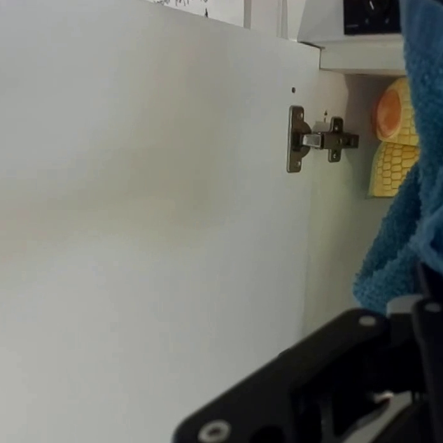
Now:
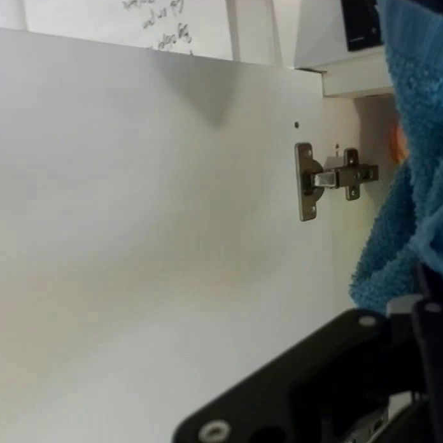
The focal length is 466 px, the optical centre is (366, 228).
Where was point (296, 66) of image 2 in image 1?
[299, 39]
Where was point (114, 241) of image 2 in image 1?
[137, 162]
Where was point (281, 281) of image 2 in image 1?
[263, 219]
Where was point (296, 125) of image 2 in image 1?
[293, 90]
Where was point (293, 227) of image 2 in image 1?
[276, 177]
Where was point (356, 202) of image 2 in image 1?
[336, 164]
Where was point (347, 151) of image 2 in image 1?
[334, 119]
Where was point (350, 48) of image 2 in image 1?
[346, 32]
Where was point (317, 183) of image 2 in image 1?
[304, 142]
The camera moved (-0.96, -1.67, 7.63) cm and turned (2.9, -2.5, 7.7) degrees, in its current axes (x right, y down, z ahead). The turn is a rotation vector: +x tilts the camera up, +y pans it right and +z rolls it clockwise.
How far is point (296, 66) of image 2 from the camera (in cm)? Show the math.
Match in image 1: (299, 39)
Lens distortion: small
With the camera's turn undone = (299, 39) rotated by (-2.9, 2.5, -7.7) degrees = (298, 76)
Disparity in y = 76 - 66 = 10 px
Pixels from centre = 76 - 228 = -152 px
Depth = (focal length × move down - pixels from centre × move ahead) / disparity = (466 × (-1.67) - (-152) × 7.63) / 10 = (-778.22 - (-1159.76)) / 10 = 381.54 / 10 = 38.2 cm
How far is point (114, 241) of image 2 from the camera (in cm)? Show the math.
Match in image 1: (137, 162)
Lens distortion: small
With the camera's turn undone = (137, 162) rotated by (-2.9, 2.5, -7.7) degrees = (158, 216)
Disparity in x = 158 - 114 = 44 px
Pixels from centre = 158 - 366 = -208 px
Depth = (focal length × move right - pixels from centre × move ahead) / disparity = (466 × (-0.96) - (-208) × 7.63) / 44 = (-447.36 - (-1587.04)) / 44 = 1139.68 / 44 = 25.9 cm
